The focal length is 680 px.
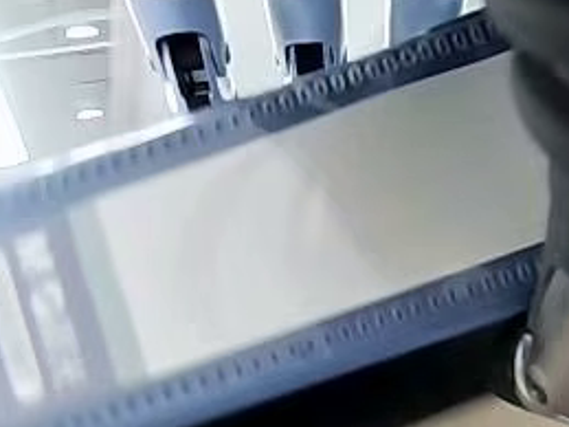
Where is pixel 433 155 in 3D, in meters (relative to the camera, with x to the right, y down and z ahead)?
(0.024, -0.009, 0.111)

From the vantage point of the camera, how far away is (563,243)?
0.082 metres

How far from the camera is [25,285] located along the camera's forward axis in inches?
4.84

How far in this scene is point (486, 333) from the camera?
11.0 centimetres

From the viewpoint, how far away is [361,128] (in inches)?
4.51

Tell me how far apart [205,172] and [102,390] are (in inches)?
1.62

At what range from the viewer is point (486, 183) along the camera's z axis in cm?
10.7

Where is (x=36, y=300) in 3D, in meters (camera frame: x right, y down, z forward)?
(-0.042, 0.015, 0.123)

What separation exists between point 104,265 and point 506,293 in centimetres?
6.5

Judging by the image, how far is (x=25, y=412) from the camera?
0.120m

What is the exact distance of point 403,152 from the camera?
0.368 ft

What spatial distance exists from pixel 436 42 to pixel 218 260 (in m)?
0.051

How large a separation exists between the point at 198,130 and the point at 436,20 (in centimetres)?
5.5

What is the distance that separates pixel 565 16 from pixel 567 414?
0.217ft

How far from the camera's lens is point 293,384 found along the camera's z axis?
0.341 ft

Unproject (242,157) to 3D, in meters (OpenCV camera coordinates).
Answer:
(-0.006, -0.009, 0.115)

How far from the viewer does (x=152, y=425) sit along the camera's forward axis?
112 millimetres
